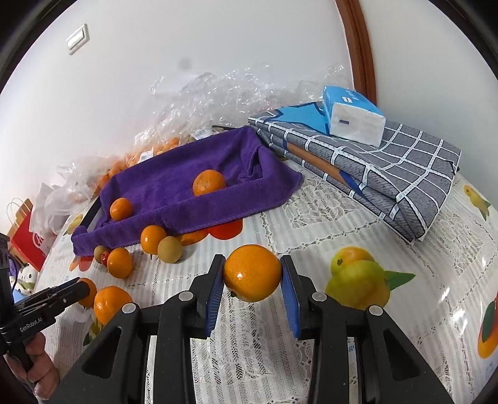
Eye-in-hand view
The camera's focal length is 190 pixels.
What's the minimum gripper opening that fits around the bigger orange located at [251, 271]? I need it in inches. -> About 1.3 inches
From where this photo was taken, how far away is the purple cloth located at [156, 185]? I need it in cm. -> About 31.2 centimetres
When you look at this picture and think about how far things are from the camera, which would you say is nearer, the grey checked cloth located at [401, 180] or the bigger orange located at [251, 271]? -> The bigger orange
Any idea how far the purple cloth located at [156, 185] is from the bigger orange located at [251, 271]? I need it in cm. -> About 28.8 centimetres
